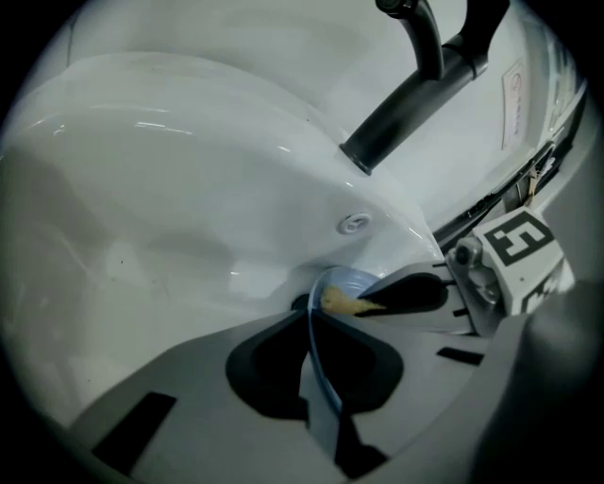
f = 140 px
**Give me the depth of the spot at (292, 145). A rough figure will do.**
0.08 m

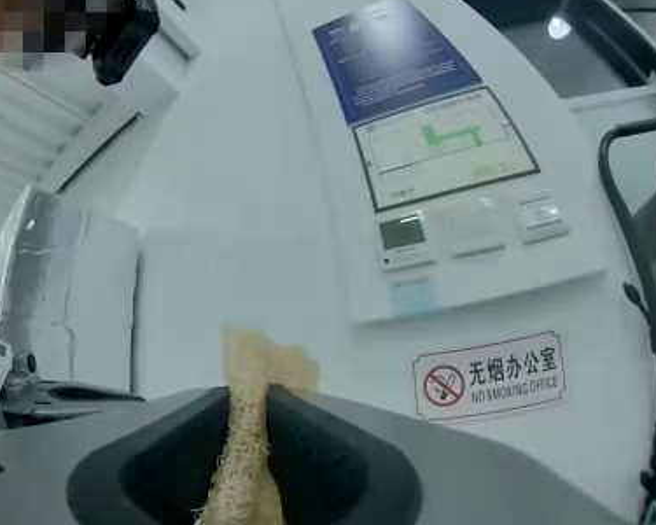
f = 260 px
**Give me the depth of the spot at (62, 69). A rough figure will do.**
0.67 m

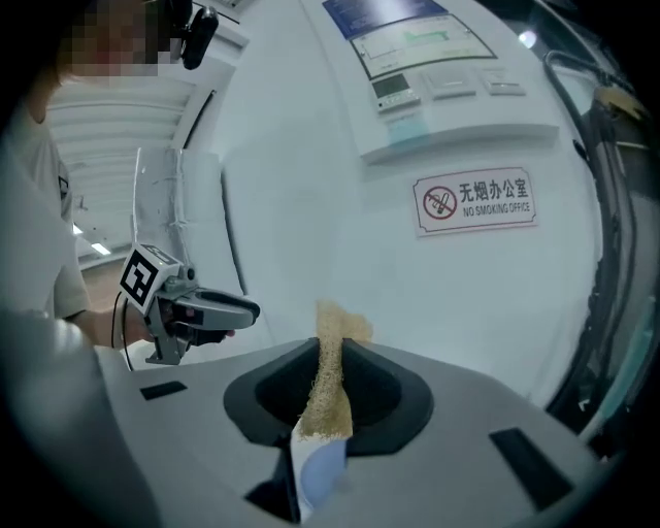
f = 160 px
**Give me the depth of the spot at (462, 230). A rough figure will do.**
0.23 m

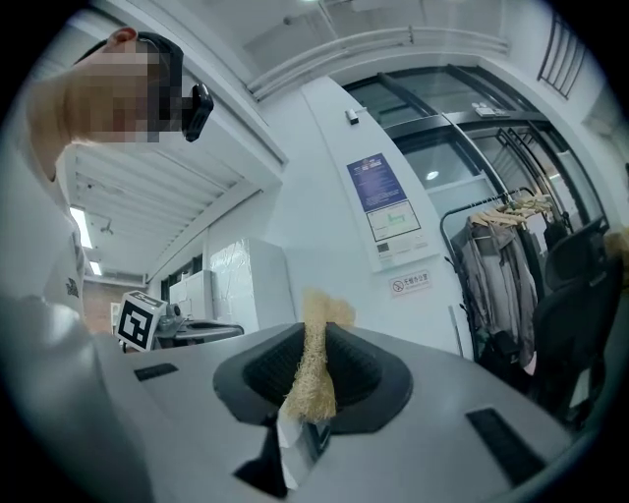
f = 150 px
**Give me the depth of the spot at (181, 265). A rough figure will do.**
2.48 m

